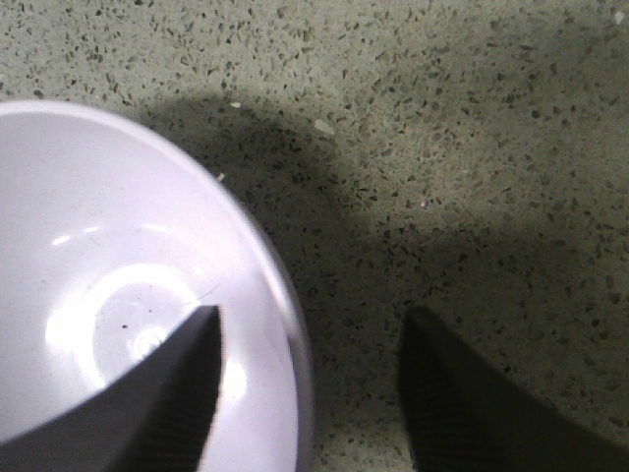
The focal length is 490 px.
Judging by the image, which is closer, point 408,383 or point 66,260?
point 408,383

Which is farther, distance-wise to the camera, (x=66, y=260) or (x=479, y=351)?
(x=66, y=260)

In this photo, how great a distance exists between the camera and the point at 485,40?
134mm

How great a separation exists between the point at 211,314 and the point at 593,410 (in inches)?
4.06

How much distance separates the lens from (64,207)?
14.7cm

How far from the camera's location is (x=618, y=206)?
0.418 feet

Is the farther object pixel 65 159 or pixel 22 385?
pixel 22 385

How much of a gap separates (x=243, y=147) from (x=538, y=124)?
8.4 centimetres

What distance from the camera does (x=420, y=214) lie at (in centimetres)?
14.0

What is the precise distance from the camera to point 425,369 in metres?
0.106

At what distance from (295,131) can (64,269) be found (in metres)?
0.086

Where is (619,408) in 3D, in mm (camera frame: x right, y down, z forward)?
(80, 49, 126)

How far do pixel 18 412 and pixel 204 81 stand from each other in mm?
119

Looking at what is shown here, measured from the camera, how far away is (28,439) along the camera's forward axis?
0.210 feet

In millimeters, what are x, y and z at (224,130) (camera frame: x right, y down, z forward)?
(-27, -28, 151)

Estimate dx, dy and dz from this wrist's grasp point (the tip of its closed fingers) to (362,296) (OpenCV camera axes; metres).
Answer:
(0.015, -0.007, 0.022)

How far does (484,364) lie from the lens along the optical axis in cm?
8.9

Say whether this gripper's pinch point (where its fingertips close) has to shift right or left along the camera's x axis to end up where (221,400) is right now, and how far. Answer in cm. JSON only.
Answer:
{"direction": "left", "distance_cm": 2.7}

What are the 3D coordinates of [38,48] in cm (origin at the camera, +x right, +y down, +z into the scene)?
(-9.2, -5.7, 16.4)

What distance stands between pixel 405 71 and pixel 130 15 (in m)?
0.090

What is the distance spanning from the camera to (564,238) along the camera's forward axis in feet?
0.431

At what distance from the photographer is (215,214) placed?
13.2 cm

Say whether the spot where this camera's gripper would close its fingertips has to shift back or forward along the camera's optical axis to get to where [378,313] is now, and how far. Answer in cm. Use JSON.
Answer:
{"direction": "forward", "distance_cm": 2.1}

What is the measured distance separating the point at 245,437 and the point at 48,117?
0.100 metres

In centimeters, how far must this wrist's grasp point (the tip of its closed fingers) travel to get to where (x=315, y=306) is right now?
2.4
